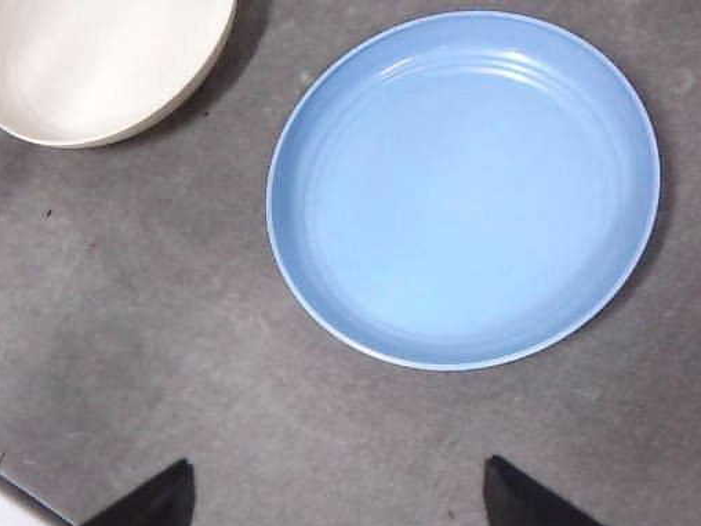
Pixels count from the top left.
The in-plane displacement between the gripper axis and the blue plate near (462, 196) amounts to 0.068 metres right and 0.016 metres up.
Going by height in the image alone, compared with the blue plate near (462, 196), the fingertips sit lower.
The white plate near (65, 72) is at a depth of 0.425 metres.
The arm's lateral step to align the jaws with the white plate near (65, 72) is 0.185 metres left.
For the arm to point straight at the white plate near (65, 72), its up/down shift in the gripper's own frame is 0.081 metres up.
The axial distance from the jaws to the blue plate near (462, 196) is 0.241 metres.
